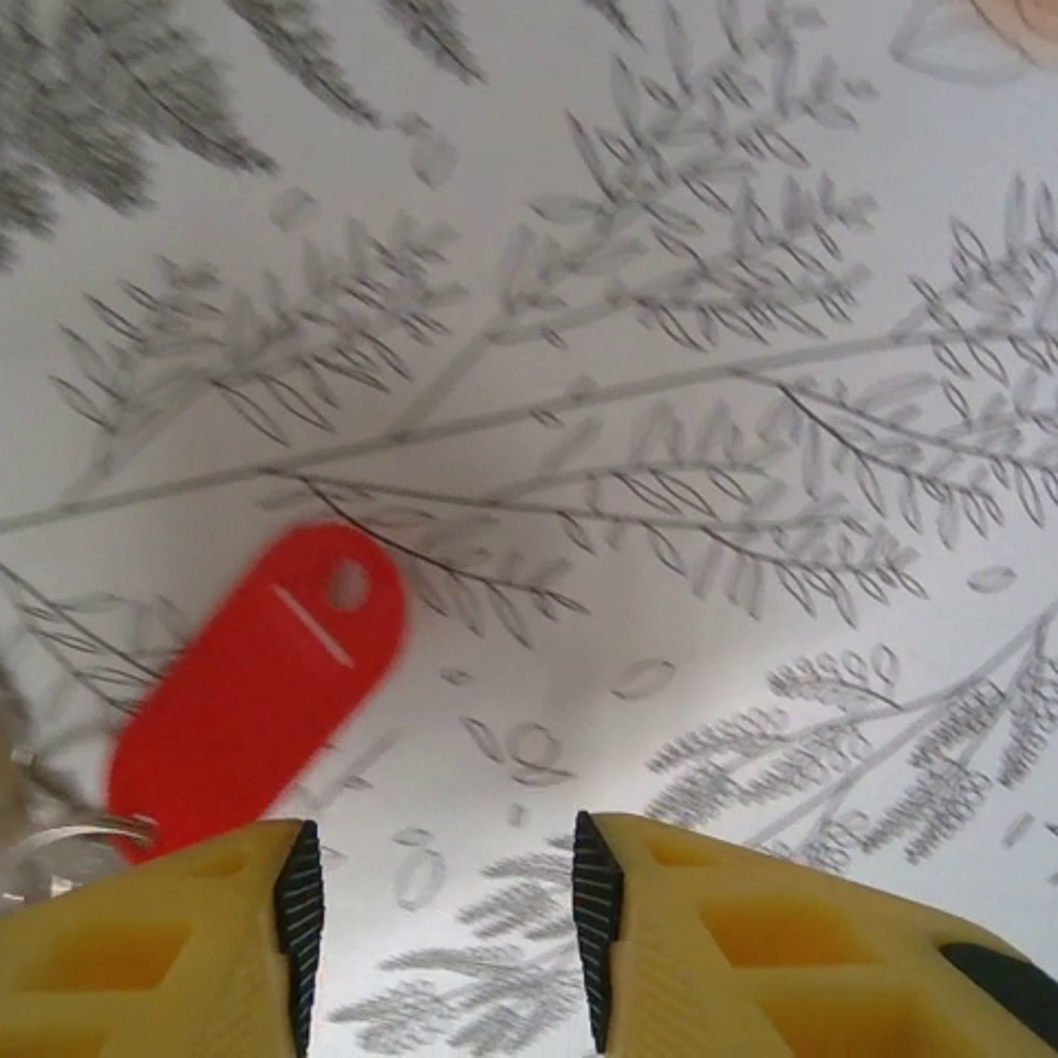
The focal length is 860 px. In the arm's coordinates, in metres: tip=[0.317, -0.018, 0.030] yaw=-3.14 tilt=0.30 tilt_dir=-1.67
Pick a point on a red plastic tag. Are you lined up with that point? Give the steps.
Red plastic tag: at (303, 640)
Going straight down, the gripper lands at: (442, 783)
Error right in the picture ≈ -0.017 m
Error up in the picture ≈ 0.020 m
Picture right, in the arm's axes = (cos(yaw), sin(yaw)) = (cos(-3.14), sin(-3.14)) = (-1.000, -0.002)
Picture up, in the arm's axes = (-sin(yaw), cos(yaw)) = (0.002, -1.000)
Move = error right × picture right + error up × picture up = -0.017 × (-1.000, -0.002) + 0.020 × (0.002, -1.000) = (0.017, -0.020) m
New position = tip + move = (0.317, -0.018) + (0.017, -0.020) = (0.334, -0.038) m
Distance to move = √(0.017² + (-0.020)²) = 0.026 m
Lined up (within 0.02 m)? 0.026 ≥ 0.02, so no
